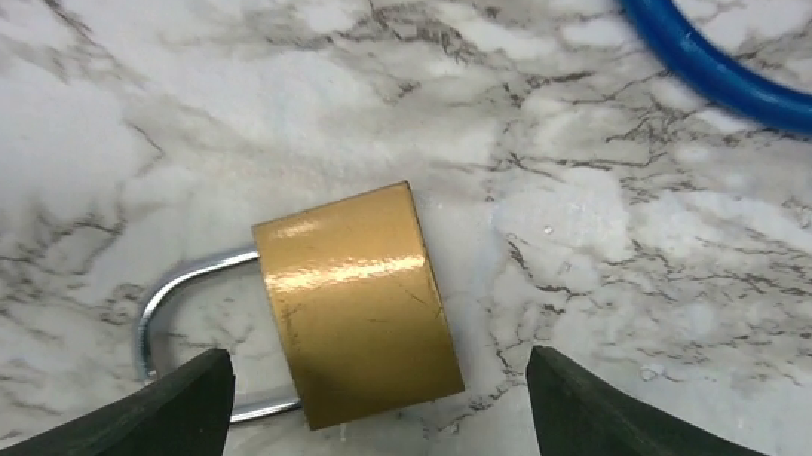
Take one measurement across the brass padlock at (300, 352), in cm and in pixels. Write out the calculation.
True size: about 6.5 cm
Edge pixels: (263, 223), (322, 429)
Apparent size = sqrt((322 - 263)^2 + (429 - 223)^2) = 214 px
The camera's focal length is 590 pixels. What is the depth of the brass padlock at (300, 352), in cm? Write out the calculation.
Depth = focal length * true size / apparent size = 590 * 6.5 / 214 = 17.9 cm
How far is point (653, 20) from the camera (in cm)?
17.3
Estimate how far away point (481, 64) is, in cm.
18.6
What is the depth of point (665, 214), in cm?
18.5
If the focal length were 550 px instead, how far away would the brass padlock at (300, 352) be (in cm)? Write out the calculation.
Depth = focal length * true size / apparent size = 550 * 6.5 / 214 = 16.7 cm
